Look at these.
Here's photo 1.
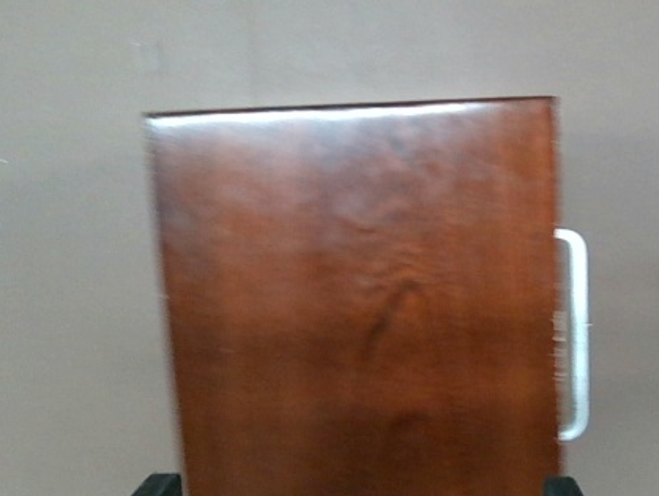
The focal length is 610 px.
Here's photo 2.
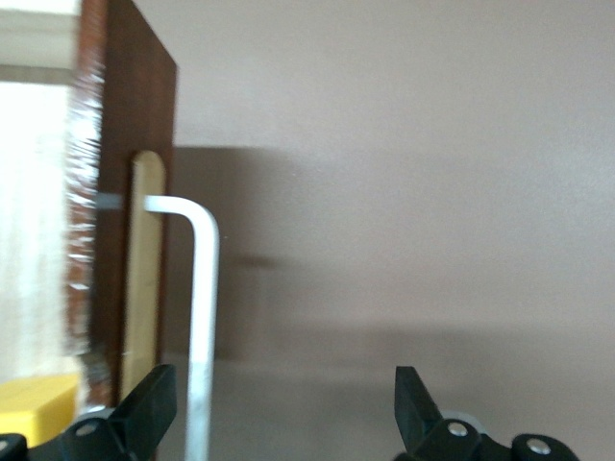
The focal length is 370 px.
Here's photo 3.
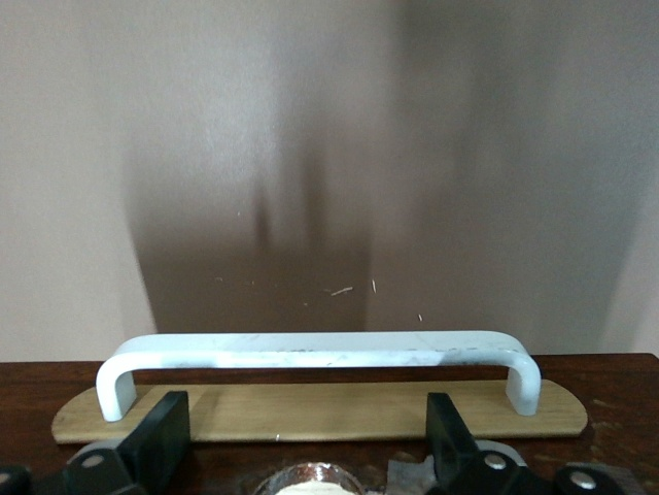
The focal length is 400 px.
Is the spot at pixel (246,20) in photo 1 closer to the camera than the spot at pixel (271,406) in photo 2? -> No.
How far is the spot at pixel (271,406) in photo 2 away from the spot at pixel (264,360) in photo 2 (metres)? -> 0.039 meters.
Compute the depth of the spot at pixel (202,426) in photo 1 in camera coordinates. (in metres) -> 0.409 meters.
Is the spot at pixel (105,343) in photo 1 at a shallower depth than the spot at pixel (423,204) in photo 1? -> No.
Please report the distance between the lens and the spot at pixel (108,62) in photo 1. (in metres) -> 0.592 meters.
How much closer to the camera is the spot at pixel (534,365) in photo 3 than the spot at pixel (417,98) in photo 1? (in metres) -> 0.427 meters.
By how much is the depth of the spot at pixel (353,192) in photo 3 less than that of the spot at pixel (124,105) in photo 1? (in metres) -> 0.325 meters.
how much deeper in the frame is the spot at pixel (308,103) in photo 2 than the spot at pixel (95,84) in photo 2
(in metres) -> 0.177 meters.
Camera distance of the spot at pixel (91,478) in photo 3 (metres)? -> 0.099 meters.
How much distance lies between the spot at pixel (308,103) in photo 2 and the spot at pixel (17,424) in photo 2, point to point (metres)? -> 0.275 meters.
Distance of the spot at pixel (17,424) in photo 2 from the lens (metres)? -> 0.150 meters.
